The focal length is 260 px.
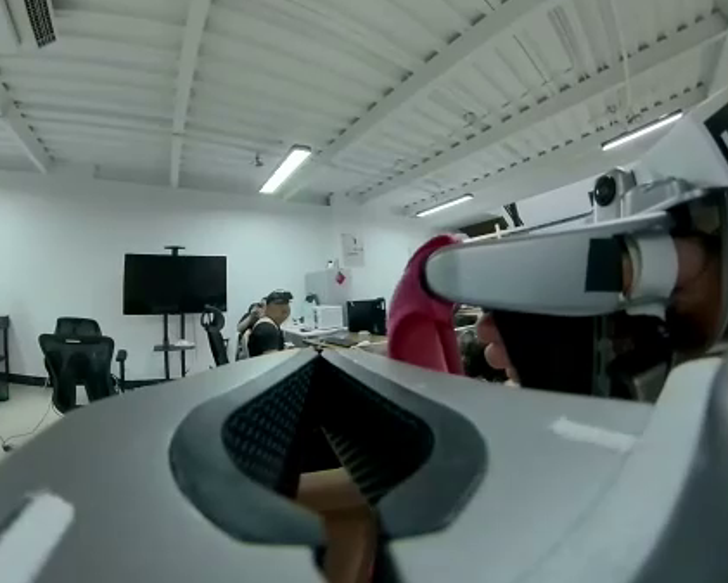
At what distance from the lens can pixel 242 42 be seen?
47.60 inches

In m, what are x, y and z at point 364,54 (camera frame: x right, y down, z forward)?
(0.079, -1.901, 1.583)

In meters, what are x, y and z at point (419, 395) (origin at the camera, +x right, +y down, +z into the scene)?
(0.017, 0.032, 0.081)

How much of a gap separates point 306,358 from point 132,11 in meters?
2.371

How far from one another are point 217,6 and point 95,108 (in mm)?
1667

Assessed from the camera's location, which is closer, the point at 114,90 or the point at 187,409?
the point at 187,409

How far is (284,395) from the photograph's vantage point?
9.2 centimetres

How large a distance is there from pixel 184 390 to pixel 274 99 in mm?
2665

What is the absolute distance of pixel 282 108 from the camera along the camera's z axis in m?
2.024

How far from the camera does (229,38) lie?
1145 millimetres

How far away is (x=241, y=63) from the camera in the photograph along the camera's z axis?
1.392 m

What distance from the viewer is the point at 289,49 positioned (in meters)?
1.383

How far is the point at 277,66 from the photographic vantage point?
5.010 ft

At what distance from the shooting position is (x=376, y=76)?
1852 mm

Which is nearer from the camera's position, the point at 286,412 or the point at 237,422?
the point at 237,422

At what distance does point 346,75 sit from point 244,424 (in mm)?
2560

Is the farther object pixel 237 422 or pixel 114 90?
pixel 114 90
